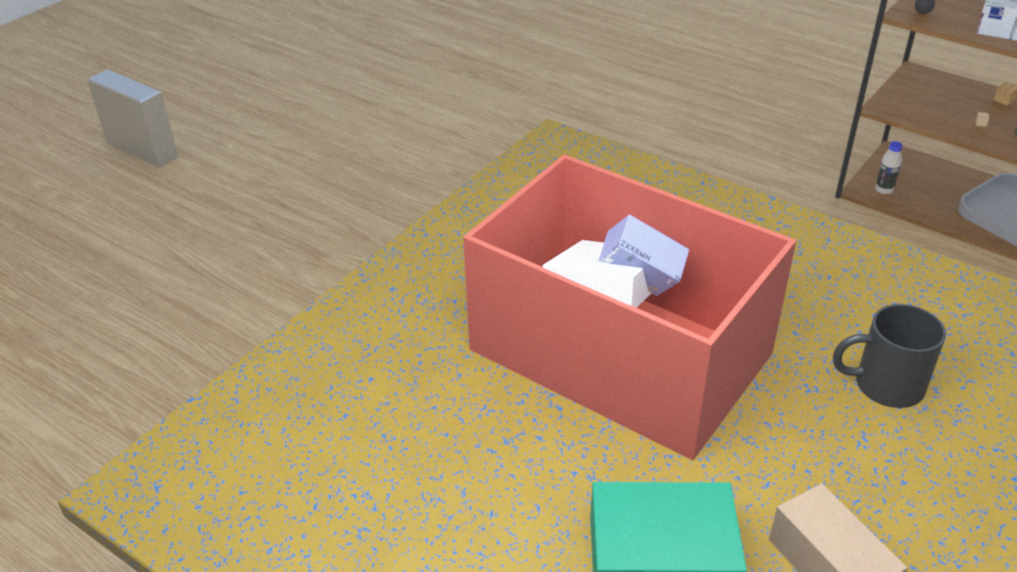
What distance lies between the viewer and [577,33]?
10.829 feet

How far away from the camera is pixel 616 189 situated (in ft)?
3.947

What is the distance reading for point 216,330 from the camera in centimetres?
223.8

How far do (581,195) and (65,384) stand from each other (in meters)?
1.374

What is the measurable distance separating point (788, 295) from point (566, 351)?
1.133 ft

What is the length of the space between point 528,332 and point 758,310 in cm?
25.0

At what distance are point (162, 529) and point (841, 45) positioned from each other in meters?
2.783

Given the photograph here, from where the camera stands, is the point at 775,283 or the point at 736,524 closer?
the point at 736,524

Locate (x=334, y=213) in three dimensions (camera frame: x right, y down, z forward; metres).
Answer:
(-0.438, -0.184, 2.564)

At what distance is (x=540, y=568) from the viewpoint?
3.227 ft

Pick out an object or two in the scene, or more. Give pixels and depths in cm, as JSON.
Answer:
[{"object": "box", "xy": [645, 253], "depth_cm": 110.7}]

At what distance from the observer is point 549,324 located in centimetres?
110.2

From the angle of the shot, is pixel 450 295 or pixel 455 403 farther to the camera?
pixel 450 295

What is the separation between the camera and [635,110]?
2.925 m

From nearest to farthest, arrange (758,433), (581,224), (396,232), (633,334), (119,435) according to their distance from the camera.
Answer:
(633,334) < (758,433) < (581,224) < (119,435) < (396,232)

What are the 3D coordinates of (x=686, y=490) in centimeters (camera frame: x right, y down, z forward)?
(17.2, 19.7, 97.7)

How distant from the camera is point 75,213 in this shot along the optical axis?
2.582 meters

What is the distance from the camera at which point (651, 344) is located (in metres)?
1.022
